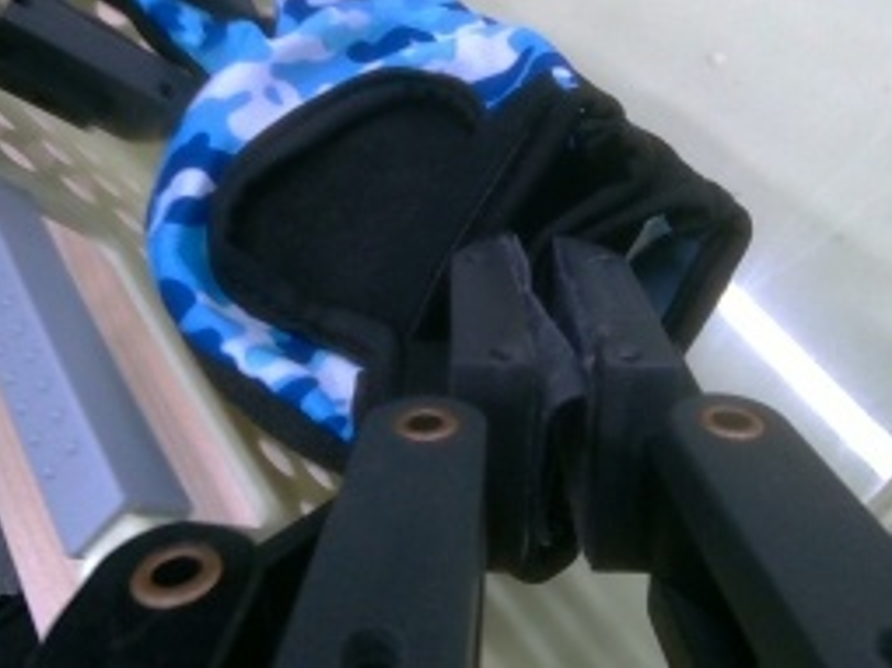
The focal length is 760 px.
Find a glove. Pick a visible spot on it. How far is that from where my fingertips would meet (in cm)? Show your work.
Where the fingertips would meet: pixel (519, 306), depth ≈ 11.2 cm
Glove: pixel (397, 131), depth ≈ 12.1 cm
Ahead = object depth - fingertip depth = 12.1 - 11.2 = 0.9 cm
Right of the fingertips ≈ -1.9 cm
Down from the fingertips ≈ -2.7 cm
Total distance = sqrt(ahead^2 + right^2 + down^2) = sqrt(0.9^2 + (-1.9)^2 + (-2.7)^2) = 3.4 cm
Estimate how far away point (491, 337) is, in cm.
8.0
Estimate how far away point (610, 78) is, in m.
0.202
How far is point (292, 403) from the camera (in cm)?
9.8
